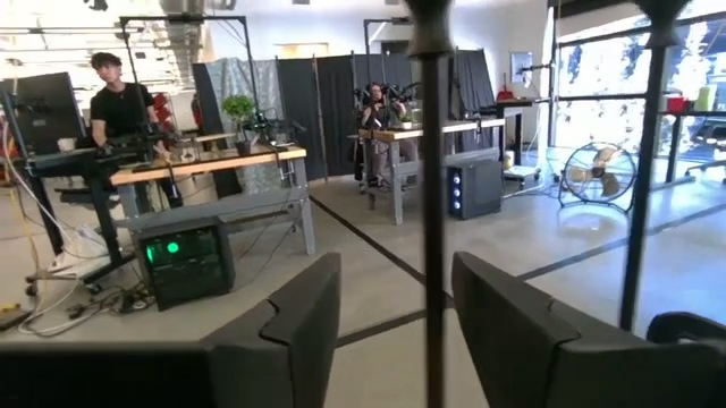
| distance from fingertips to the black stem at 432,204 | 3 centimeters. |
